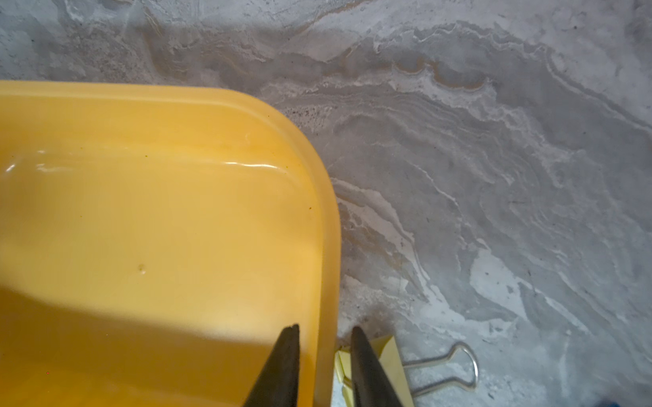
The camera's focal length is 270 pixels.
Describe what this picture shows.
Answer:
A yellow plastic tray and a yellow binder clip sit on a gray, marble-patterned surface, with two dark gripper fingertips at the bottom edge.
Camera distance of pixel (264, 244)? No need to be exact.
Answer:
0.15 metres
depth of pixel (234, 356)
No need to be exact.
Answer:
0.16 metres
please estimate depth for the yellow clip at (399, 370)
No need to be exact.
Answer:
0.15 metres
I want to know how far pixel (526, 186) is from the camera. No need to be exact.
Answer:
0.14 metres
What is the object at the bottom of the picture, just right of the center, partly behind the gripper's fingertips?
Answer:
A yellow binder clip
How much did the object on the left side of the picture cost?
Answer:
The photo doesn't show its price, so I can't tell.
